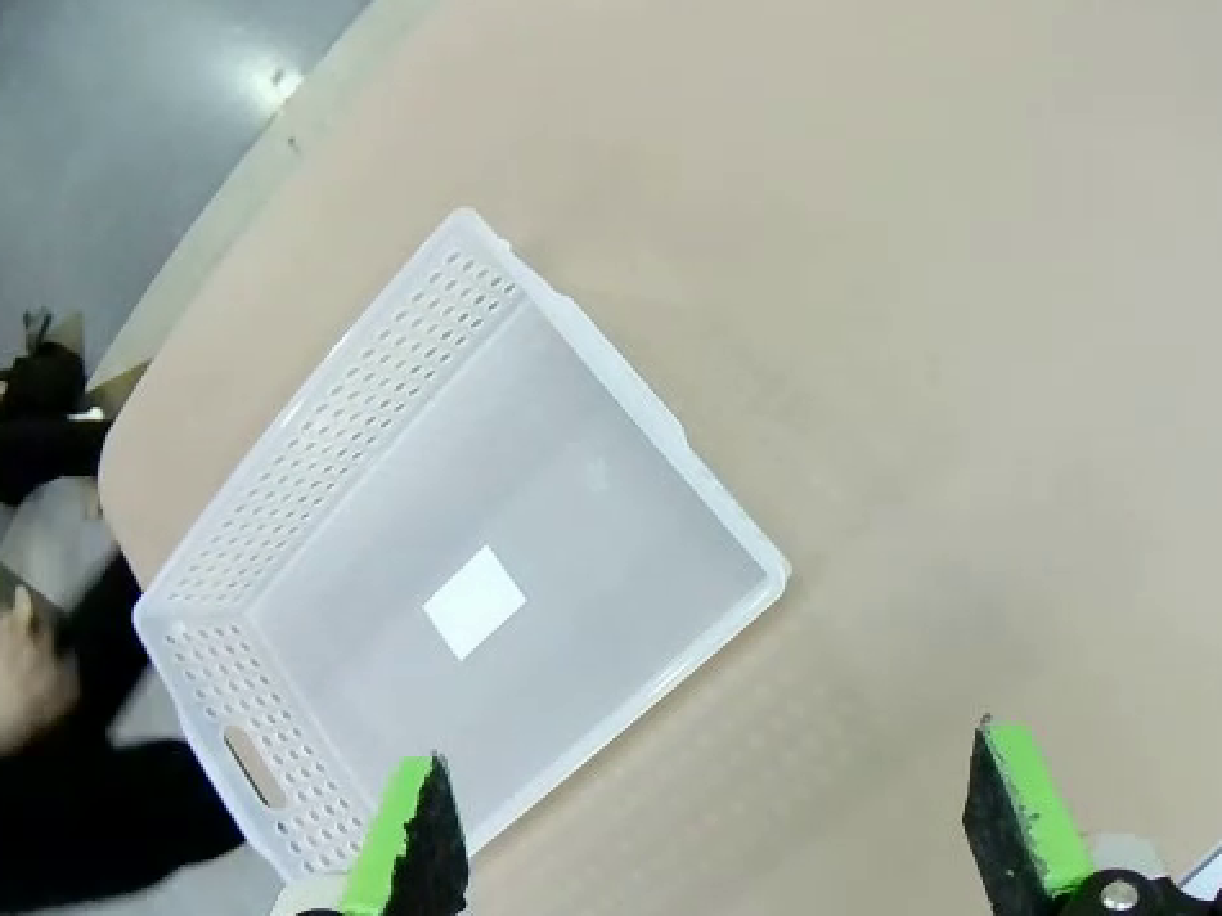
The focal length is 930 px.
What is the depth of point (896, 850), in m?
0.379
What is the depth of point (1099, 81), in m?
0.366
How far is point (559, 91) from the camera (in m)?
0.450
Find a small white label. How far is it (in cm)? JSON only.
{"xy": [479, 598], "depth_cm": 45.0}
